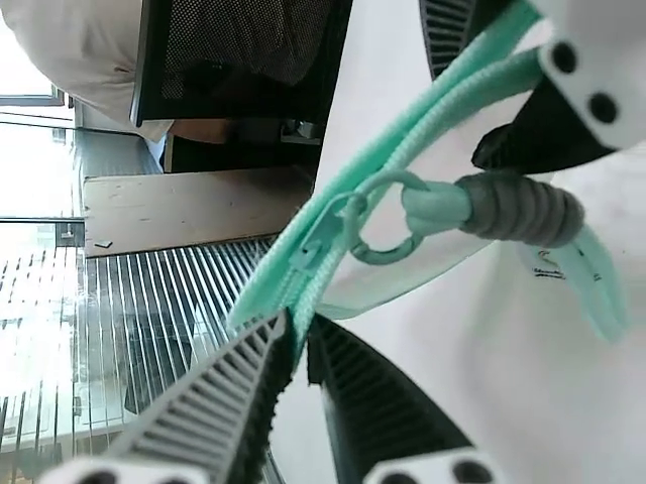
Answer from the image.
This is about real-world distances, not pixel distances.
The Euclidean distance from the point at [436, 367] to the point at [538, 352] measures 9.9 cm.
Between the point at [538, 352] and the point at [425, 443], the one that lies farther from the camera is the point at [538, 352].
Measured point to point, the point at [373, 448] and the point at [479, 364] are 26.6 cm apart.
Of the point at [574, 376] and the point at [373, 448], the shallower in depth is the point at [373, 448].
